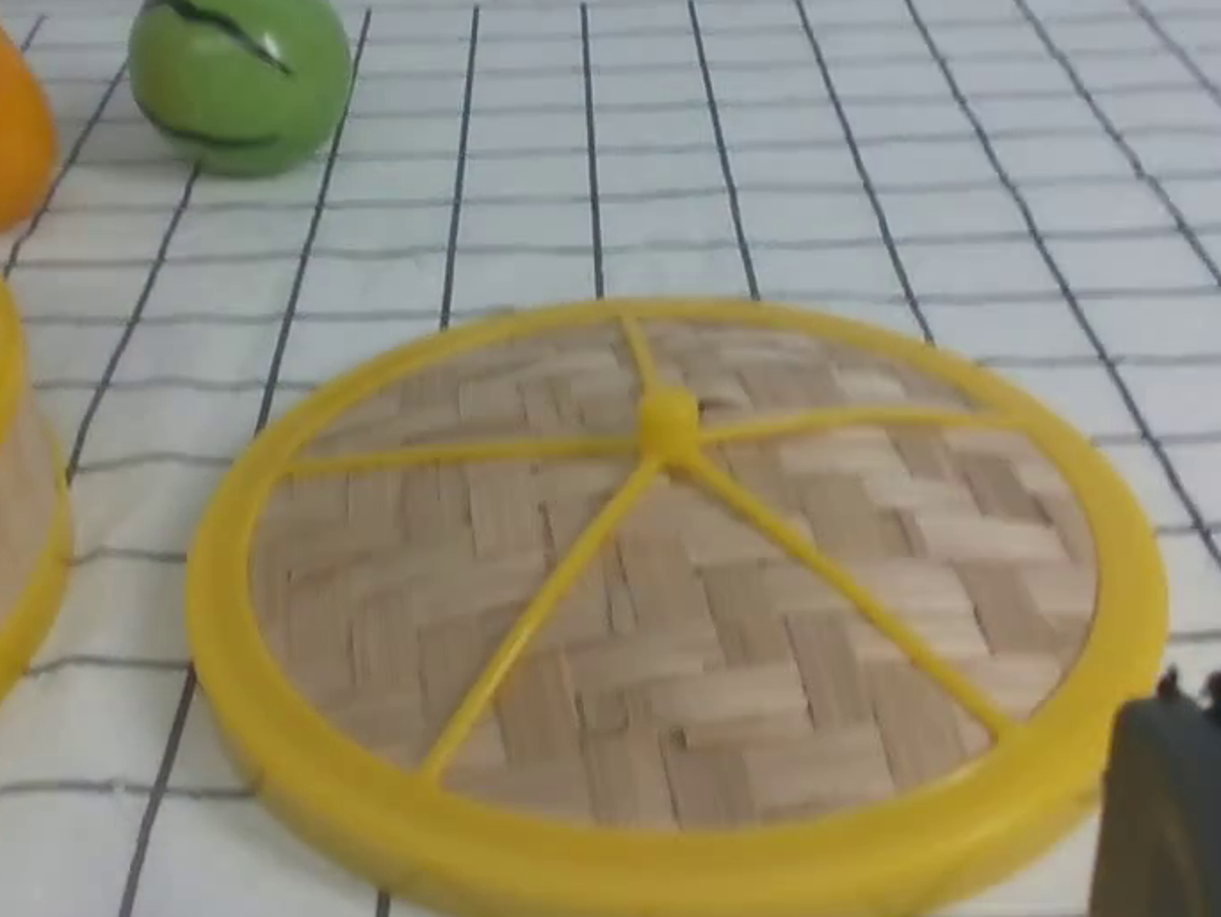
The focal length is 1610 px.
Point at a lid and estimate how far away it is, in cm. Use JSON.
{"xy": [679, 615], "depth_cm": 33.2}
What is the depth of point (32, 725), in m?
0.356
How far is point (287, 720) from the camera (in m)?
0.329
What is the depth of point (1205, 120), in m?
0.602
